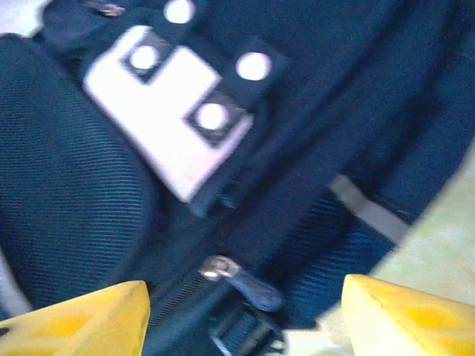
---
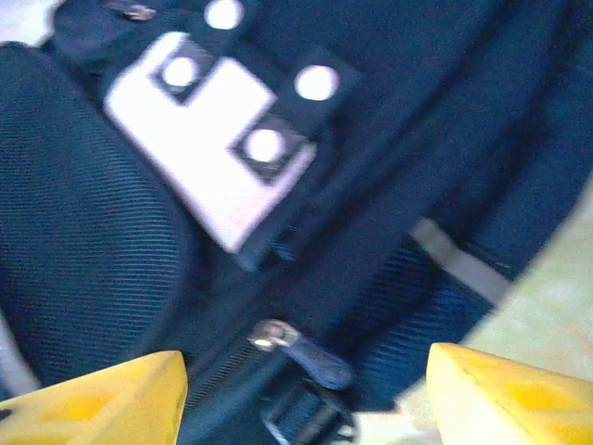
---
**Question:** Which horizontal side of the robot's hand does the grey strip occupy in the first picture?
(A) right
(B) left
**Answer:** A

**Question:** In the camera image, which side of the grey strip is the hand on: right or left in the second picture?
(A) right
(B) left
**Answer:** B

